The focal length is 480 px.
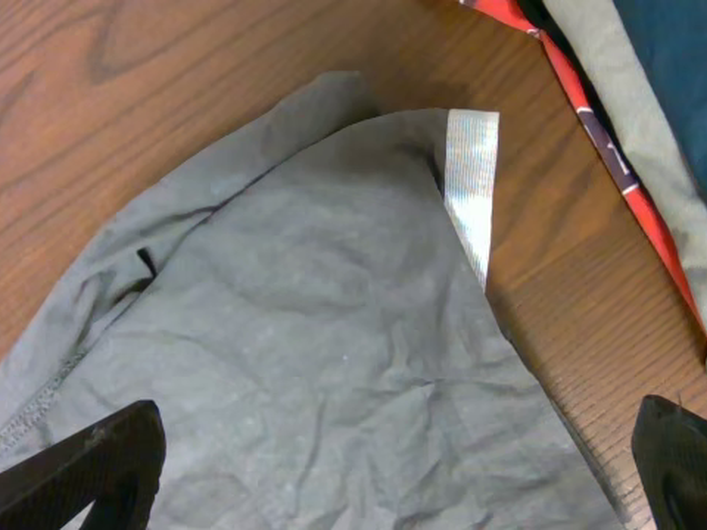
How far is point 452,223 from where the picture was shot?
254mm

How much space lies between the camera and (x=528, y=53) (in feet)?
0.82

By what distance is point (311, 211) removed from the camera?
275 mm

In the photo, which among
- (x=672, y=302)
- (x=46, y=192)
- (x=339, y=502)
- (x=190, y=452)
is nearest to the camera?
(x=672, y=302)

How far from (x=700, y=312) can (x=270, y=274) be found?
21.9 centimetres

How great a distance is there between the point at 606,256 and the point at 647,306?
32 millimetres

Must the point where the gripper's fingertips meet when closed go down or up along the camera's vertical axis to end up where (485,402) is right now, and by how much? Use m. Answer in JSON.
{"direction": "down", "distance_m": 0.038}

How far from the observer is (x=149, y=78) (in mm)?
305

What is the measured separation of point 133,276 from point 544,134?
0.24 metres

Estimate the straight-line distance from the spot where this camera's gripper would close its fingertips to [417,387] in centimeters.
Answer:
16.6

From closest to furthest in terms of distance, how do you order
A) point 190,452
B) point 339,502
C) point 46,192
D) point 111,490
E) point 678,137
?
point 111,490, point 678,137, point 339,502, point 190,452, point 46,192

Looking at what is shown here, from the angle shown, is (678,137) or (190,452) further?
(190,452)

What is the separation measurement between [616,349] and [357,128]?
178 mm

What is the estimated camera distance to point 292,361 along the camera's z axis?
273 millimetres

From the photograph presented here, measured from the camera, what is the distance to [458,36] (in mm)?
260

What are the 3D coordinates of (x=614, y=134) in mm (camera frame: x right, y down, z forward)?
(122, -61, 212)

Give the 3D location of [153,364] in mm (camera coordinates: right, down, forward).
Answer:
(-107, 54, 268)

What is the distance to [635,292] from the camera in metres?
0.23

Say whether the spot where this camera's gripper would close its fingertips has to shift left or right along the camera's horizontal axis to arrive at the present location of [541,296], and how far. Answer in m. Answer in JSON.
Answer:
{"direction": "right", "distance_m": 0.090}

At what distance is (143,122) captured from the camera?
0.30 metres

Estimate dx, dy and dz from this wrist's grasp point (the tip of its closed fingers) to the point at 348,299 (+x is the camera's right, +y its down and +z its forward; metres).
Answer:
(-0.010, -0.015, 0.173)

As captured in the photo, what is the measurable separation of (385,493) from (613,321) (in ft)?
0.49

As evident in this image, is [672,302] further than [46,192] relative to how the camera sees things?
No

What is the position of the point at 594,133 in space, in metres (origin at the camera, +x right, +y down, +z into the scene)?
(0.122, -0.067, 0.232)

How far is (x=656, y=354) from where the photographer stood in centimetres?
22.7

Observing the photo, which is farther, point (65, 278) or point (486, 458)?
point (65, 278)

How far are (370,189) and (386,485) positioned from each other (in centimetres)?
16.2
